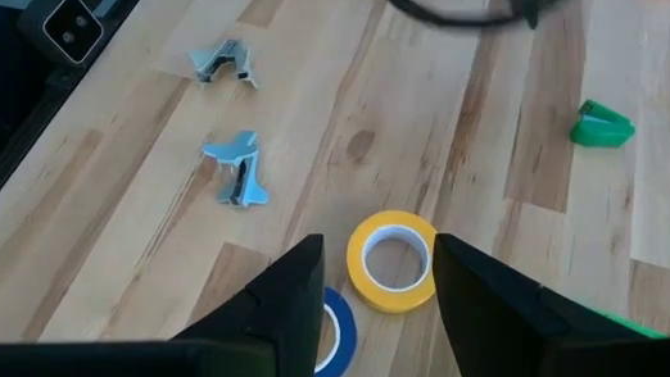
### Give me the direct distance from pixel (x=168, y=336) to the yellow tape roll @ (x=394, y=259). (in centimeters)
It comes to 15.6 cm.

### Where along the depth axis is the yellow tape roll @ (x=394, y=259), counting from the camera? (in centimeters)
It's roughly 28.3 cm from the lens.

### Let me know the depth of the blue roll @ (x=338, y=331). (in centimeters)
24.7 cm from the camera.

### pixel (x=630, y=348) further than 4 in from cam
nope

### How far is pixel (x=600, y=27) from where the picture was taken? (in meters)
Roughly 0.351 m from the viewpoint.

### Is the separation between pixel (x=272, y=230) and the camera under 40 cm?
yep

